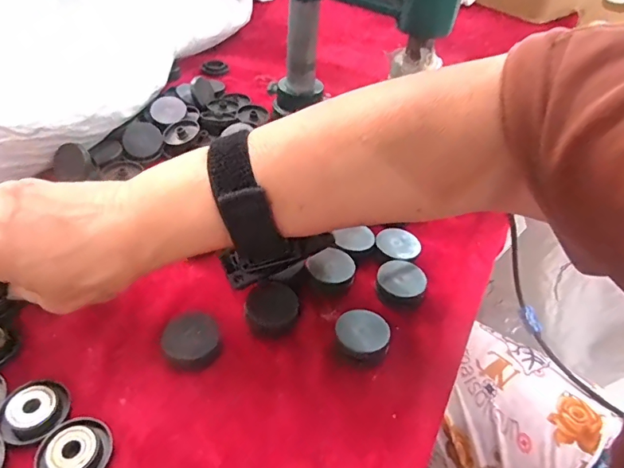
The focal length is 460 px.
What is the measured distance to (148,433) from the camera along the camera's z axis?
0.233m

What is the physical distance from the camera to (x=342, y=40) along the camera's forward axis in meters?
0.673

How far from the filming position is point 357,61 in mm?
615

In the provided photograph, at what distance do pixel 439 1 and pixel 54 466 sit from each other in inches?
14.50

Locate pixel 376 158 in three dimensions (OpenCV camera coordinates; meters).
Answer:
(0.029, -0.034, 0.205)

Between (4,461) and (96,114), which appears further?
(96,114)

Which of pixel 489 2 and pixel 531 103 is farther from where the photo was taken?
pixel 489 2

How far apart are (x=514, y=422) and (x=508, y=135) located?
309 mm

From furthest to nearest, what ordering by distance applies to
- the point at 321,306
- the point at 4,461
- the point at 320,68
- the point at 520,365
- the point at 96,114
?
the point at 320,68 → the point at 520,365 → the point at 96,114 → the point at 321,306 → the point at 4,461

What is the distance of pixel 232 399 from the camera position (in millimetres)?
252

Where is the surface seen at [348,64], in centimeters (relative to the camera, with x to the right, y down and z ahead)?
(4.8, -22.3, 60.2)

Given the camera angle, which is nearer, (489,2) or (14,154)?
(14,154)

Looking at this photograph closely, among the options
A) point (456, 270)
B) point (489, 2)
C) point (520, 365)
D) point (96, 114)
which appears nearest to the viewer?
point (456, 270)

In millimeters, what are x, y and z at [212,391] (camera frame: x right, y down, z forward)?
(-55, 87, 254)

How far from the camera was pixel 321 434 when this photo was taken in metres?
0.239

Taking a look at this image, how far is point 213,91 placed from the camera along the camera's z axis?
0.483 meters

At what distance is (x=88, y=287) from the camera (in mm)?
224

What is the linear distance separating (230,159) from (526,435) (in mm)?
353

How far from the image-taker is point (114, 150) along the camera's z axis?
1.293ft

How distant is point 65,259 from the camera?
0.213 m

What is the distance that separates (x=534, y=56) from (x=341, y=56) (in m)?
0.471

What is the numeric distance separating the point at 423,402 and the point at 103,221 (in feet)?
0.644
